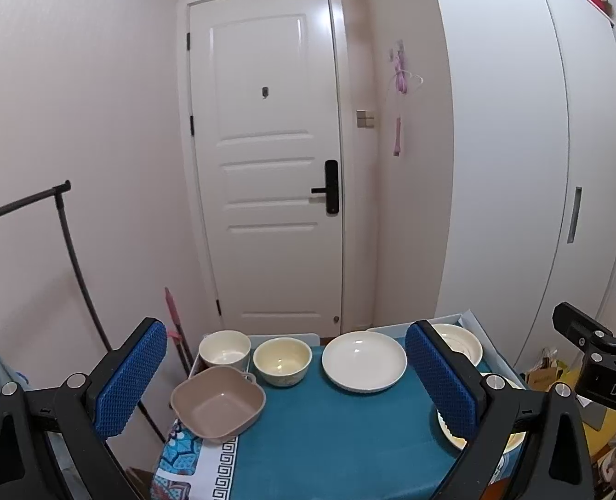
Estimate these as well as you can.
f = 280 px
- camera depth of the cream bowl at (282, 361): 48.1 cm
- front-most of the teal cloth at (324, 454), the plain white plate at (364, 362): The teal cloth
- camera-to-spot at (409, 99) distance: 73.4 cm
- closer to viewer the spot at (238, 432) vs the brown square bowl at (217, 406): The spot at (238, 432)
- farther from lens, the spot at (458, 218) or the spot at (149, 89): The spot at (149, 89)
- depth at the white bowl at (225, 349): 49.3 cm
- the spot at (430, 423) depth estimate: 34.7 cm
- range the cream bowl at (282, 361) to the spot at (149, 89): 100.0 cm
